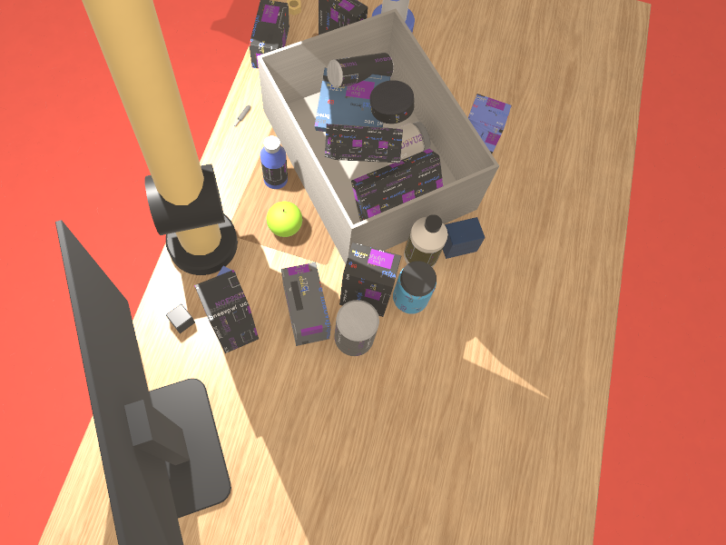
Please identify which of the box at pixel [369, 276] and pixel [265, 86] is nearest the camera.
box at pixel [369, 276]
How far does the camera sit from the cube at pixel [180, 318]? Measure in cm. A rough figure will do. Digits only.
114
Please tell me the depth of pixel [397, 381] as seen from the camera. Measure in cm. A rough figure will do. Digits only.
116
Depth of pixel [221, 245] from the viewer? Measure in cm. A rough figure will do. Digits only.
120
Camera-wise, pixel [202, 132] or the bottle at pixel [426, 241], which is closer?
bottle at pixel [426, 241]
Could you estimate how far pixel [180, 332] is from the camera? Measure in cm. A rough figure will do. Digits only.
116
Need depth of pixel [506, 275] from the camera. Measure in cm. A rough figure will do. Digits only.
125
Along the viewing direction, how far away is pixel [318, 135]? Measure in cm. A rough figure will do. Digits only.
134
